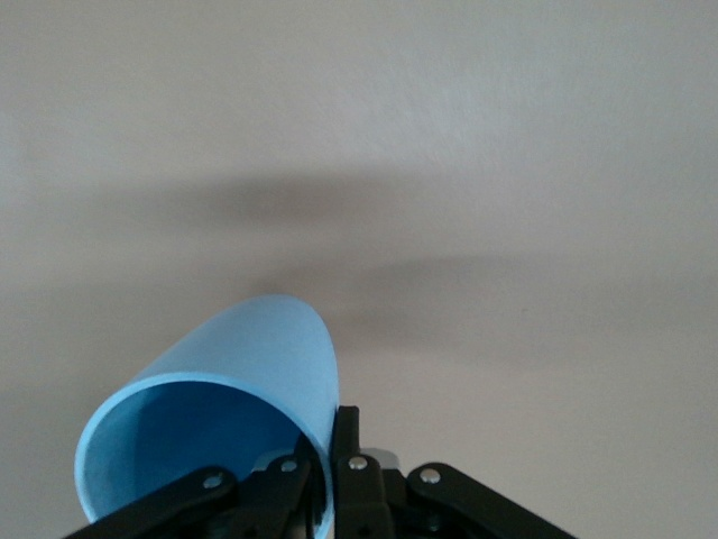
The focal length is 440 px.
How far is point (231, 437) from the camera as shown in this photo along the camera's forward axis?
7.31 inches

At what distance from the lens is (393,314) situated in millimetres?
300

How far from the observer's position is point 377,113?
266 millimetres

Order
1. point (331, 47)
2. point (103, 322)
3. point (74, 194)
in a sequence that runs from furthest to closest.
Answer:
point (103, 322) → point (74, 194) → point (331, 47)

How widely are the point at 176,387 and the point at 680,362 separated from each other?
32.8 centimetres

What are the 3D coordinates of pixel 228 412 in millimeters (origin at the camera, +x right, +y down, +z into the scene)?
(-60, 64, 196)

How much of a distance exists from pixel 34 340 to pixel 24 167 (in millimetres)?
123

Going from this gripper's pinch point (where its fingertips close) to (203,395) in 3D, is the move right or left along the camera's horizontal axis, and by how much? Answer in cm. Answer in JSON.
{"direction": "left", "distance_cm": 5.9}

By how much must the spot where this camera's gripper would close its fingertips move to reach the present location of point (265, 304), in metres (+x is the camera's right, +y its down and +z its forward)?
(-0.042, -0.041, 0.072)

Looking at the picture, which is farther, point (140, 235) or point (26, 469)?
point (26, 469)

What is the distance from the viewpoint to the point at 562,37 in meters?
0.252

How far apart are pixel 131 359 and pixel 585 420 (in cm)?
33.5

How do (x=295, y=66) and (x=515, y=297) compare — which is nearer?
(x=295, y=66)

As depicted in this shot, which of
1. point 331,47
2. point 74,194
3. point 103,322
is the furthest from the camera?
point 103,322

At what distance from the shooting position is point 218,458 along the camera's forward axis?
174 millimetres

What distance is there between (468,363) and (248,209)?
0.607 feet

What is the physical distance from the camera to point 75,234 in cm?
28.9

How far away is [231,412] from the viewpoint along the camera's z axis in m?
0.197

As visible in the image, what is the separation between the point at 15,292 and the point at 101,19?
0.192 meters

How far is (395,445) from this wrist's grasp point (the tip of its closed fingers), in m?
0.182

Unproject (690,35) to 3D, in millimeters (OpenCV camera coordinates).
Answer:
(191, -137, 251)

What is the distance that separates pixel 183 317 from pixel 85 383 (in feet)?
0.313

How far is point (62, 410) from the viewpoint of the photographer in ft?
1.066

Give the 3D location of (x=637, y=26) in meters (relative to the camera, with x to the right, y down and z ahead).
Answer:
(0.160, -0.142, 0.250)

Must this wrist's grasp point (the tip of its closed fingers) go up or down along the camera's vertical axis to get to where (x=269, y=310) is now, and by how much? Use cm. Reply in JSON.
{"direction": "up", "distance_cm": 4.1}

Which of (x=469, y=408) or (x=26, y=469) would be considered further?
(x=26, y=469)

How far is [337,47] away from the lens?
10.09 inches
